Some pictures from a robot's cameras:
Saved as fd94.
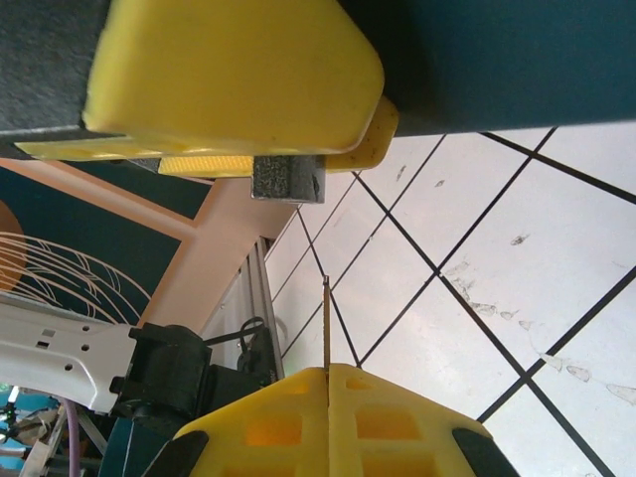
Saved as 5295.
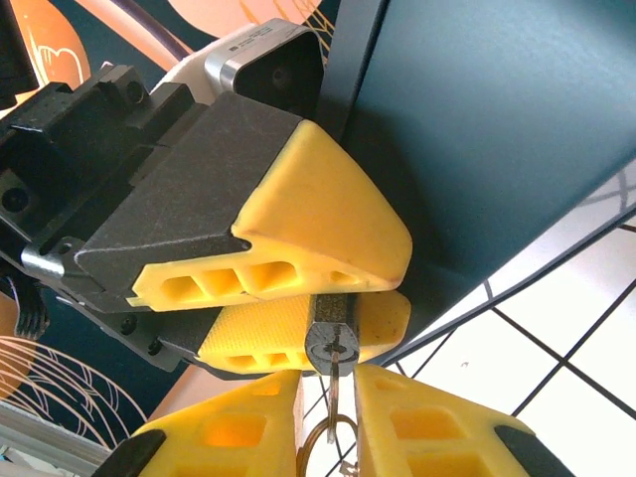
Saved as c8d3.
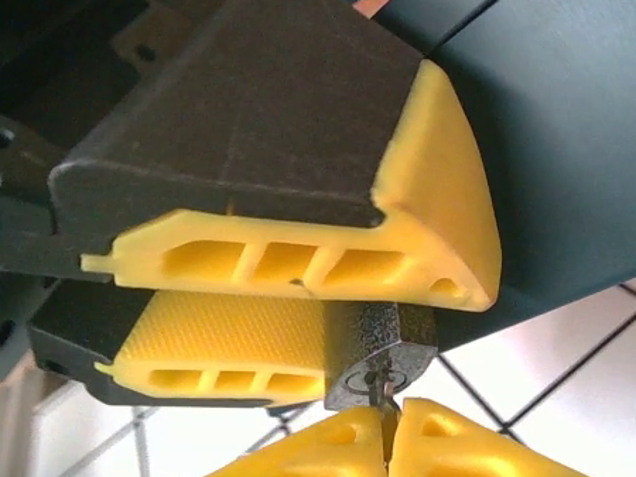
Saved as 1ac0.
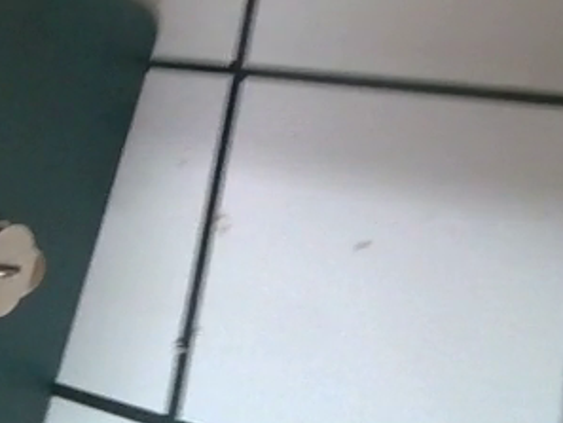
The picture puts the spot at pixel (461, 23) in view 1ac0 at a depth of 19.4 centimetres.
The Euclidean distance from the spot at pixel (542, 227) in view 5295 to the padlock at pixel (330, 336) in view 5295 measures 4.9 centimetres.
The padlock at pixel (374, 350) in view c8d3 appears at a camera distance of 9.5 centimetres.
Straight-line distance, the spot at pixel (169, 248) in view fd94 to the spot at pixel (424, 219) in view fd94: 47.1 centimetres.
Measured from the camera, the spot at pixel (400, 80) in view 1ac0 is 19.7 centimetres away.
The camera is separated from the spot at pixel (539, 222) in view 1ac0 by 18.3 centimetres.
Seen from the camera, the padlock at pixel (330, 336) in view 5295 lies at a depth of 9.1 centimetres.
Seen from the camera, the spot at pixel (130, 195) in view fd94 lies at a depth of 59.5 centimetres.
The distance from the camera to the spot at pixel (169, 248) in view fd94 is 65.4 centimetres.
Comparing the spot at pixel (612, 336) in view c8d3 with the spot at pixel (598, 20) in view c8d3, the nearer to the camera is the spot at pixel (598, 20) in view c8d3.
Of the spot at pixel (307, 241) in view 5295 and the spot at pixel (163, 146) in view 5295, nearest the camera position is the spot at pixel (307, 241) in view 5295.
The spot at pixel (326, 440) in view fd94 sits 6.0 centimetres from the camera.
